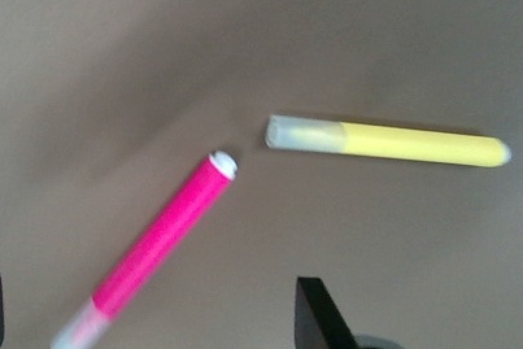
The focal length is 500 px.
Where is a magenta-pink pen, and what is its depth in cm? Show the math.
Pixel: (214, 173)
Opposite edges: (129, 249), (154, 270)
Apparent size = sqrt((154 - 129)**2 + (270 - 249)**2) = 33 px
Real size ~ 1.6 cm
Distance = focal length * real size / apparent size = 500 * 1.6 / 33 = 24.2 cm
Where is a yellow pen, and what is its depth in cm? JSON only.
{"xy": [290, 131], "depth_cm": 23.6}
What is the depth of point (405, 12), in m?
0.237
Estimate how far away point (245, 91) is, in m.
0.234
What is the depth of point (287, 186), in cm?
25.4
